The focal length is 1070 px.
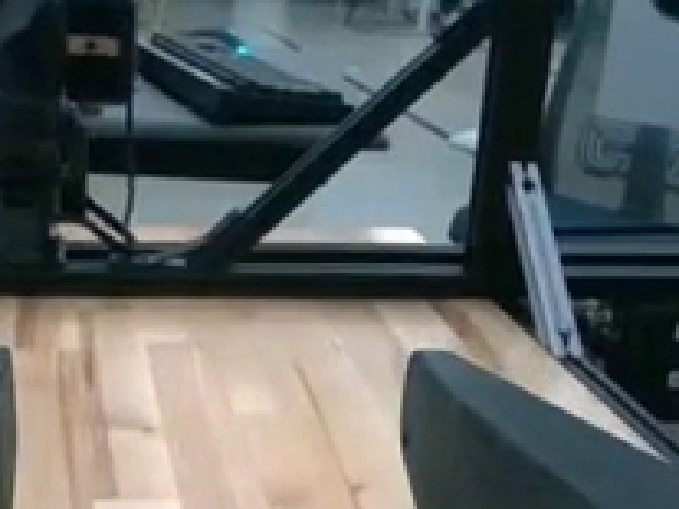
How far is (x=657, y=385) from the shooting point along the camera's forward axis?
97.8 centimetres

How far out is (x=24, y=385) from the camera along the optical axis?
0.596 m

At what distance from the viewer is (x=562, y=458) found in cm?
8.5

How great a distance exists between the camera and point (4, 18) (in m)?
0.556

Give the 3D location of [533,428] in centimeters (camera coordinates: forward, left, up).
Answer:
(9.0, -1.5, -1.4)

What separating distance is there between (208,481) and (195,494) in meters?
0.015

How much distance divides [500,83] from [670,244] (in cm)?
24.7

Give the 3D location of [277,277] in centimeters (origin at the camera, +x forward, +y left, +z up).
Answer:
(77.5, 4.8, -1.6)

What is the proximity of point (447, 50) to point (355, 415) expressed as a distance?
298 millimetres

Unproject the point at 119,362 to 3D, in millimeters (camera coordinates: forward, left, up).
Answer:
(639, 135, -66)

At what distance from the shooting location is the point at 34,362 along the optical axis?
62.5cm

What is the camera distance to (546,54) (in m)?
0.805

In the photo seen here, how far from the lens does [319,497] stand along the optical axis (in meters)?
0.530

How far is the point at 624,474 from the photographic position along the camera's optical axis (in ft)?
0.271

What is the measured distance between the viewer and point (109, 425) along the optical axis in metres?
0.565
